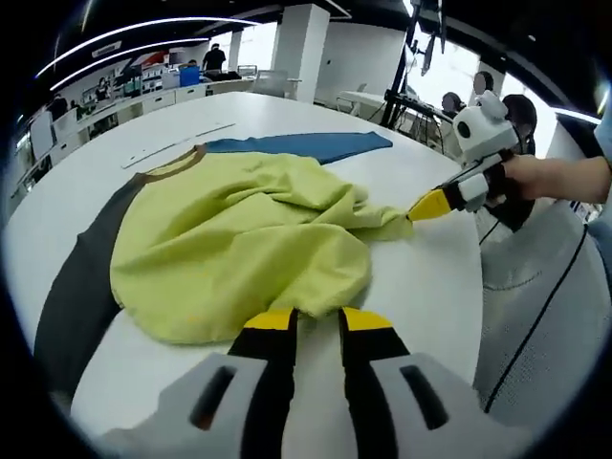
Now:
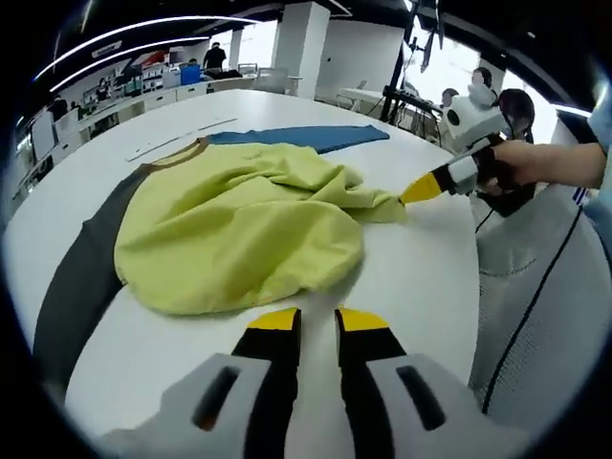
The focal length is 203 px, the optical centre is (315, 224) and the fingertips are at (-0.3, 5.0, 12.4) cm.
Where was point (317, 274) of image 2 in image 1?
[322, 299]
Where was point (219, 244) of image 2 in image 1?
[220, 270]
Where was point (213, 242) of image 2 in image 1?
[213, 267]
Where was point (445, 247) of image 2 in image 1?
[450, 263]
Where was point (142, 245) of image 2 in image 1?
[138, 267]
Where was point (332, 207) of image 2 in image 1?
[338, 230]
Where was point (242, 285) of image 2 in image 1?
[245, 312]
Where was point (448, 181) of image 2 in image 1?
[459, 199]
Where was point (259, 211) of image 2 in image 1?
[261, 235]
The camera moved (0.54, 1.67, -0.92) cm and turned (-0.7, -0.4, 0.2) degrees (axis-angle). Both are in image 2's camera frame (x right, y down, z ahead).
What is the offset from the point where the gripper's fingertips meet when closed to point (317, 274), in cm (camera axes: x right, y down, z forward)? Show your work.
In image 1: (322, 299)
Lens distortion: too large to triangulate
Depth ≈ 14.4 cm
Right of the camera ≈ 0.2 cm
Down from the camera ≈ 3.7 cm
From the fingertips = (right, down, depth) - fingertips = (0.2, 3.7, 14.4) - (-0.3, 5.0, 12.4) = (0.5, -1.3, 2.0) cm
Would the fingertips close on that exact spot? no
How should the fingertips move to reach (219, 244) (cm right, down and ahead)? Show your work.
In image 1: (220, 270)
Lens distortion: too large to triangulate
Depth ≈ 15.2 cm
Right of the camera ≈ -7.8 cm
Down from the camera ≈ 1.7 cm
From the fingertips = (right, down, depth) - fingertips = (-7.8, 1.7, 15.2) - (-0.3, 5.0, 12.4) = (-7.5, -3.3, 2.8) cm
Would the fingertips close on that exact spot? no
